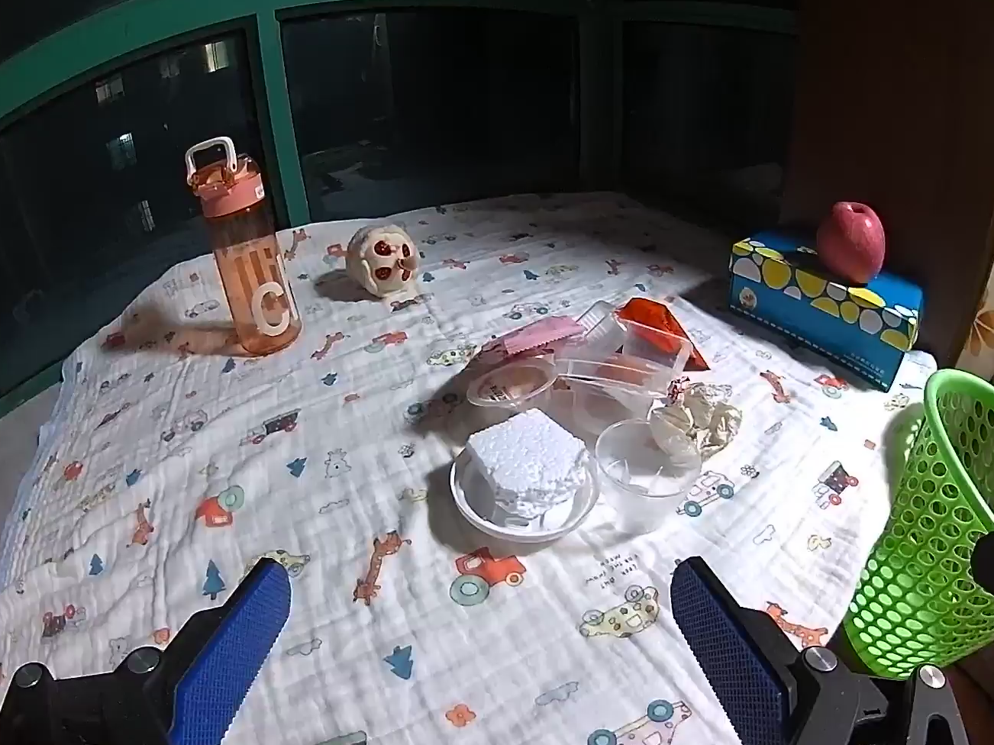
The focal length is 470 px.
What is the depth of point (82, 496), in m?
0.323
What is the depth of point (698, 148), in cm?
67.2
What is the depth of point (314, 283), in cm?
60.1
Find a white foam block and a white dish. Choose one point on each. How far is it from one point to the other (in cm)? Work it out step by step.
White foam block: at (530, 459), depth ≈ 28.3 cm
White dish: at (470, 491), depth ≈ 28.9 cm
Offset across the image ≈ 4.1 cm
Depth offset = 28.9 − 28.3 = 0.6 cm
Total distance = √(offset across the image² + depth offset²) = √(4.1² + 0.6²) = 4.1 cm
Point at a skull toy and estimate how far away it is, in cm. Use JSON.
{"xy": [382, 256], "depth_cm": 50.3}
